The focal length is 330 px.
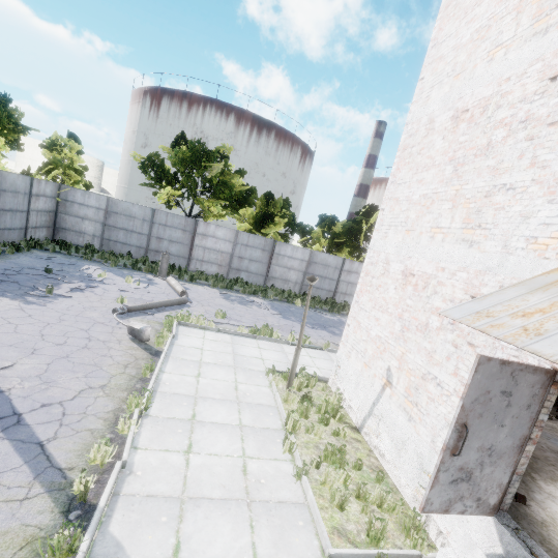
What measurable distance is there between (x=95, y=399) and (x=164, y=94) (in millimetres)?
91826

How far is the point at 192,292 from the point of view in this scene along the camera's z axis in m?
18.1

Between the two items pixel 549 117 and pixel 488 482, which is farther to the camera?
pixel 549 117

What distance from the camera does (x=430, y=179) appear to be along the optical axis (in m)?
7.56

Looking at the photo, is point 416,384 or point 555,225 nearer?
point 555,225

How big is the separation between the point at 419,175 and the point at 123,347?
356 inches

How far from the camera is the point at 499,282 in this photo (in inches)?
199

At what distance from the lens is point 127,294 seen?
48.4ft

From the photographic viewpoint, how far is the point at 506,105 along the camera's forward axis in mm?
5847

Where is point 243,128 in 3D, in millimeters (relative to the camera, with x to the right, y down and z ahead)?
(-8249, -35808, 82648)

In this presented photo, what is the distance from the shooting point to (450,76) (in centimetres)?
776

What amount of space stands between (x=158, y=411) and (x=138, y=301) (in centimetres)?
813

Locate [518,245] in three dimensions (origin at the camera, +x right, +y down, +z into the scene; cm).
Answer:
(363, -49, 490)

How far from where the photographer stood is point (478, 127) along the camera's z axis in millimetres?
6404

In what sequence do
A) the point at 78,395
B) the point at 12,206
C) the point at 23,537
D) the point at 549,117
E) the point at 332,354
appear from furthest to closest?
the point at 12,206 → the point at 332,354 → the point at 78,395 → the point at 549,117 → the point at 23,537

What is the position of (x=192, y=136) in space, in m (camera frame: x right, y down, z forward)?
(-20.39, -33.54, 81.85)

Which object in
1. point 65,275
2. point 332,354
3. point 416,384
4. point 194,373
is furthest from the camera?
point 65,275

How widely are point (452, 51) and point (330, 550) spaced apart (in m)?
10.3

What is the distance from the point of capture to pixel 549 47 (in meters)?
5.28

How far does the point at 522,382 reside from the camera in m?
3.86

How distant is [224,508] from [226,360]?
5.55 m

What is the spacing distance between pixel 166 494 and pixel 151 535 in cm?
69

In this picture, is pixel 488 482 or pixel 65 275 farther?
pixel 65 275
